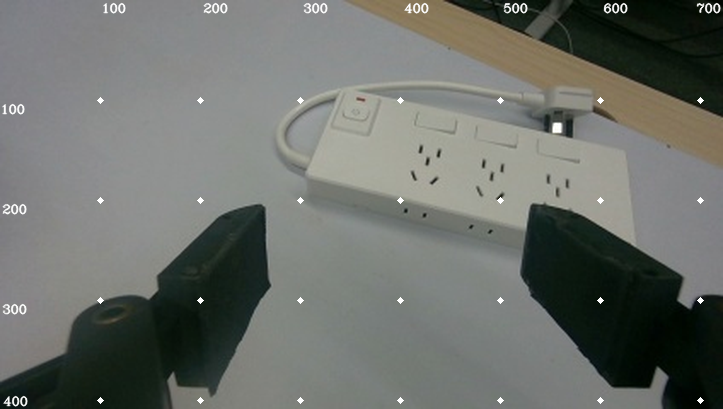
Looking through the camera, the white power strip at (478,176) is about 0.248 m away.
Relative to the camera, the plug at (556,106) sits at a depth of 0.277 m.
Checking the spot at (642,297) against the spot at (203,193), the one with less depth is the spot at (642,297).
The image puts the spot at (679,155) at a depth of 0.296 m.
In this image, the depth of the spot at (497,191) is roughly 0.242 m.
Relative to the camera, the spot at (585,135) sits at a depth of 0.303 m.
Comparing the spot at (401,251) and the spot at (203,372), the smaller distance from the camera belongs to the spot at (203,372).
